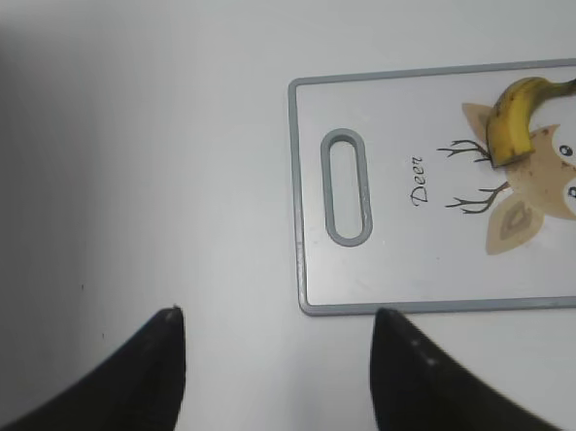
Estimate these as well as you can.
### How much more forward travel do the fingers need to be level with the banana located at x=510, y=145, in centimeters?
approximately 29.4 cm

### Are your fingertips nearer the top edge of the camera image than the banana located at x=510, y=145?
no

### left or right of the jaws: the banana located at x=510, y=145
right

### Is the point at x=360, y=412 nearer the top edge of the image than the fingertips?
no

